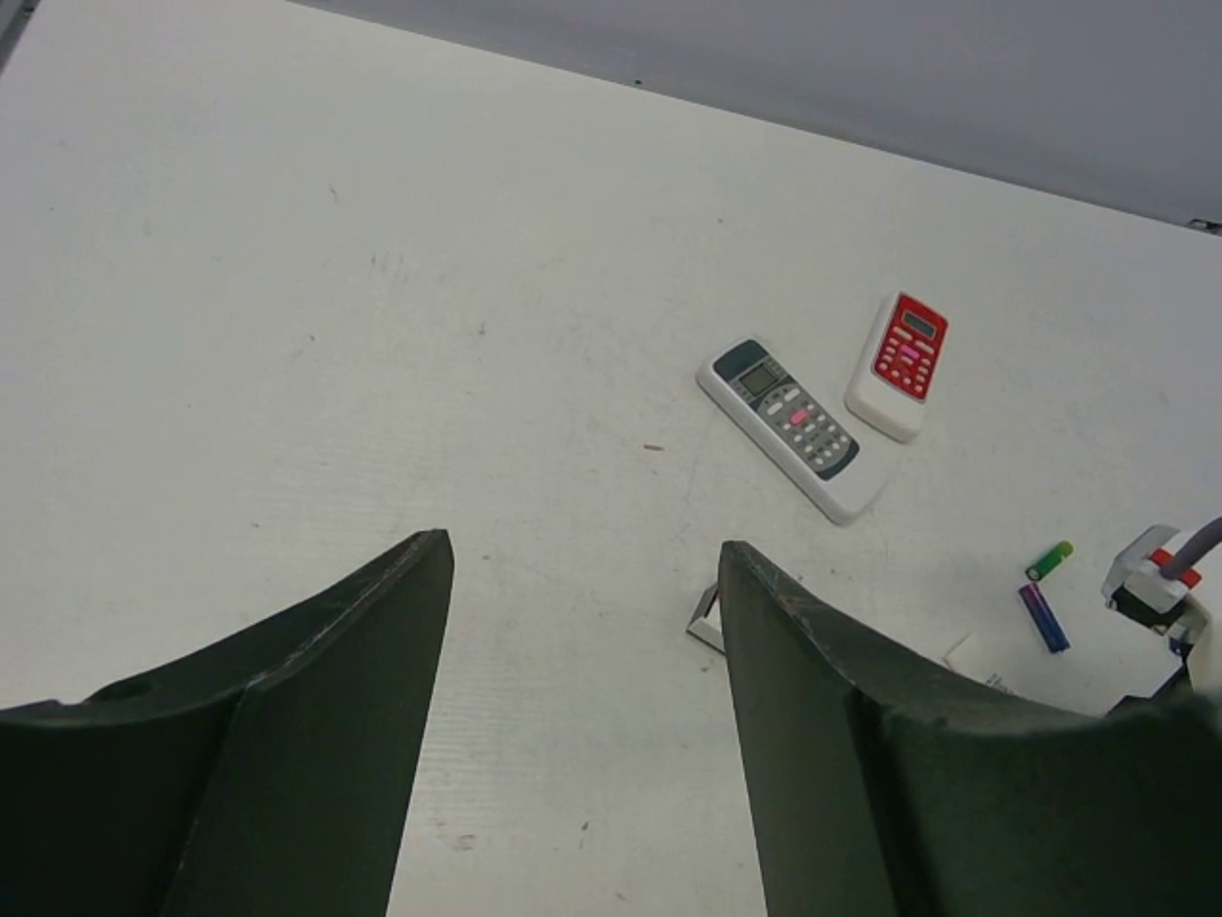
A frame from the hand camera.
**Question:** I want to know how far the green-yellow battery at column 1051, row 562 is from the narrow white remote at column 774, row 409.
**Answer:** 21.0 centimeters

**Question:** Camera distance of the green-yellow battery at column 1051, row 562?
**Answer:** 48.2 centimeters

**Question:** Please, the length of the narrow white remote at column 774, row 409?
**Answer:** 12.9 centimeters

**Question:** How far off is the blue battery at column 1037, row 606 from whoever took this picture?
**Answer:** 46.4 centimeters

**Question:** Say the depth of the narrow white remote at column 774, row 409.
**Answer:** 46.1 centimeters

